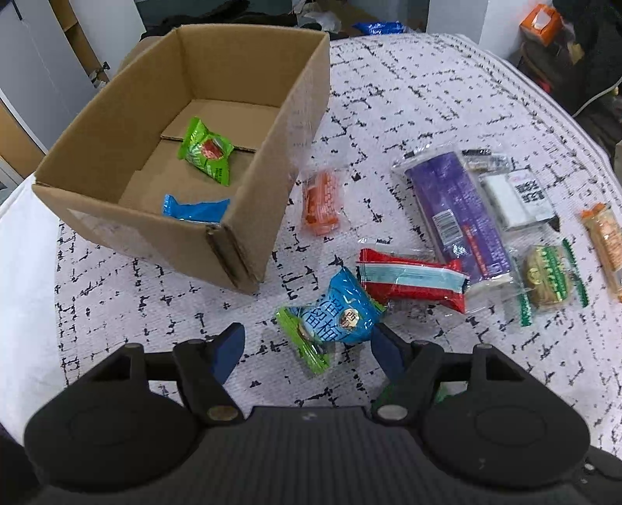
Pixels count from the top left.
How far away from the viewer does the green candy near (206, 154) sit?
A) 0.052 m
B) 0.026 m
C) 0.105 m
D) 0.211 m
D
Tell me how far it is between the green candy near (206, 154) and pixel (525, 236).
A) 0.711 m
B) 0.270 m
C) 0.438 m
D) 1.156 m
B
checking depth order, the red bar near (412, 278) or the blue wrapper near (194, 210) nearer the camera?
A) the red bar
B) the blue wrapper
A
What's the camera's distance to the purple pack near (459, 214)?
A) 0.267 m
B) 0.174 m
B
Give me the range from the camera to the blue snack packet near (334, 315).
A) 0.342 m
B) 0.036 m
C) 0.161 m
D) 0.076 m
C
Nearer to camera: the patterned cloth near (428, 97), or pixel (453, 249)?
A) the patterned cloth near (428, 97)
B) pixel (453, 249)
B
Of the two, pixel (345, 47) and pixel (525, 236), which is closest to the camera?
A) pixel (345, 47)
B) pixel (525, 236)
B
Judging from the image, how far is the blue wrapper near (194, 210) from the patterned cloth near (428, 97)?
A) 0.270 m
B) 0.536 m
A
